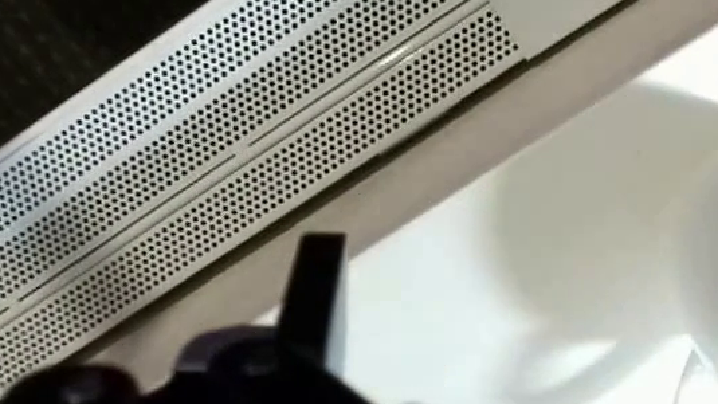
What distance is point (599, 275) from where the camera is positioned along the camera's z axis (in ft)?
1.191

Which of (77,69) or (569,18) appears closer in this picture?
(569,18)

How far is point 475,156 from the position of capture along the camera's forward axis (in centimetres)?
39.4

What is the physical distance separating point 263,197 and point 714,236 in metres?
0.287

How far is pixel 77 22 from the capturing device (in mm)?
1150

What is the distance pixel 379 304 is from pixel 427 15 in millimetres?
185

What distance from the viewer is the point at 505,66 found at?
0.505 meters

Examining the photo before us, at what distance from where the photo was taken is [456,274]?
36.7cm

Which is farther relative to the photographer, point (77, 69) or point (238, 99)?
point (77, 69)

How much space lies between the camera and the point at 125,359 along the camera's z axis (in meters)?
0.542

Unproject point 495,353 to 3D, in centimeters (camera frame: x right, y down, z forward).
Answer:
(5.3, 5.8, 37.7)

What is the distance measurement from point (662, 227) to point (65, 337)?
362 millimetres

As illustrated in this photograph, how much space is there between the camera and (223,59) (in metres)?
0.515

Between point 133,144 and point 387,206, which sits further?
point 133,144

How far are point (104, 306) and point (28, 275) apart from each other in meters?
0.044

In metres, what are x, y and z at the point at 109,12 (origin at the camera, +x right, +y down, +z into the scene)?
(-0.282, -0.216, 1.142)

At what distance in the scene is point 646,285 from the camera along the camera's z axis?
1.192 feet

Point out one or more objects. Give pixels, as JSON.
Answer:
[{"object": "window-sill counter", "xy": [444, 310]}]
